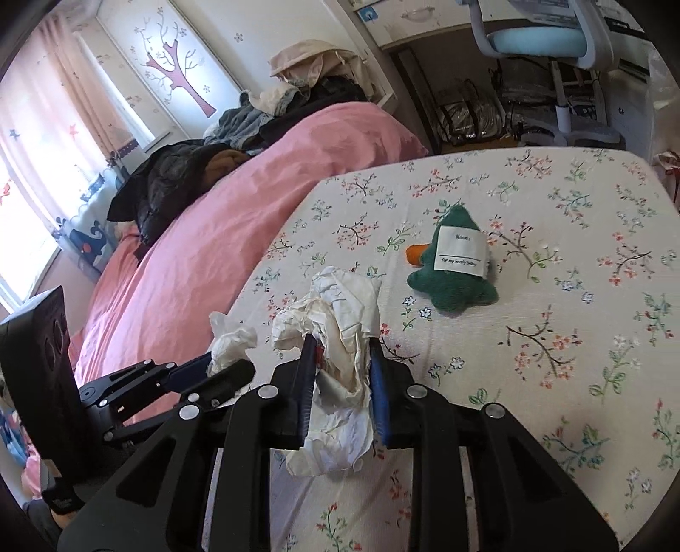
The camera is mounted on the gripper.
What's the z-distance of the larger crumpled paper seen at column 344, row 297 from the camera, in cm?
~11.2 centimetres.
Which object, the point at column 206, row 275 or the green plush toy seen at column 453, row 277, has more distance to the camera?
The point at column 206, row 275.
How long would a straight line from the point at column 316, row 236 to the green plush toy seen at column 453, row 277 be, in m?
~0.187 metres.
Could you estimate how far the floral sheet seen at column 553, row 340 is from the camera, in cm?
~11.4 centimetres.
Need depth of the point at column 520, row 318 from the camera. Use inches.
~5.3 inches.
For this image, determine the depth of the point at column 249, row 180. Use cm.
~43.9 centimetres.
